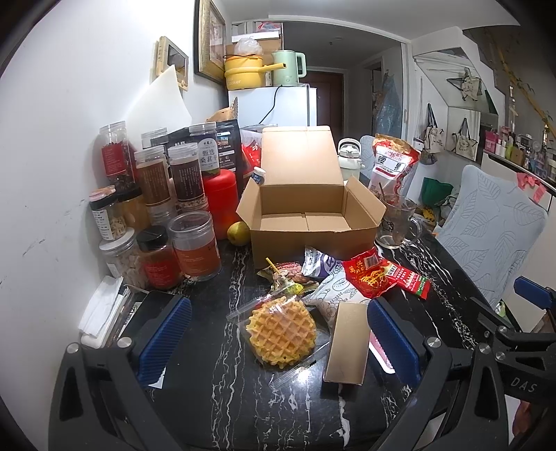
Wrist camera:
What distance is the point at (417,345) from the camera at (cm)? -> It's 6.3 cm away.
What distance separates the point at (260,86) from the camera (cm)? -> Roughly 101.2 cm.
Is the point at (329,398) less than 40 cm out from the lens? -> yes
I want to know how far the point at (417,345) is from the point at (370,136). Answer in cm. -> It's about 116.4 cm.
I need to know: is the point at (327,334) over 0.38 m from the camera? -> no
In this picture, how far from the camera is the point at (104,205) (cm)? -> Around 27.4 cm.
